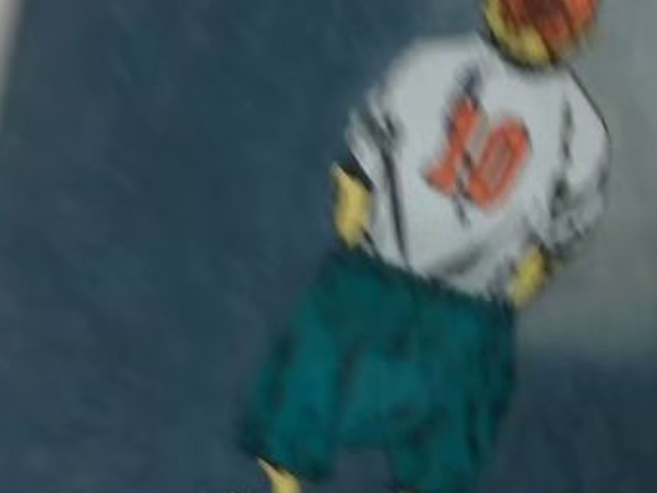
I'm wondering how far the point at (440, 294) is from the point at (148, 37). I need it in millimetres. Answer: ~94 mm
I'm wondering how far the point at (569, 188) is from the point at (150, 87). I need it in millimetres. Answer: ~106 mm
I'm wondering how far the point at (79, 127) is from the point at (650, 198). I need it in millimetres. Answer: ~142 mm
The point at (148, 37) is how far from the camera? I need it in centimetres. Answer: ~29.6 cm
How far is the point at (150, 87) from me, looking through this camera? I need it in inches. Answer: ~11.7 in
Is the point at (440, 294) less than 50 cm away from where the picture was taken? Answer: yes
